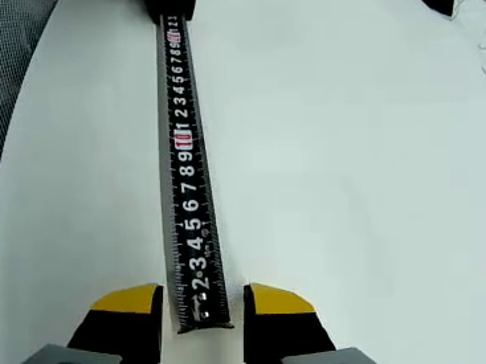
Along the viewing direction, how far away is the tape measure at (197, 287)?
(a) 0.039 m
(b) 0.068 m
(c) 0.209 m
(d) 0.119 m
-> d
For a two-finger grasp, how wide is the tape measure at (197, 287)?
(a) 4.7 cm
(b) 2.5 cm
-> b
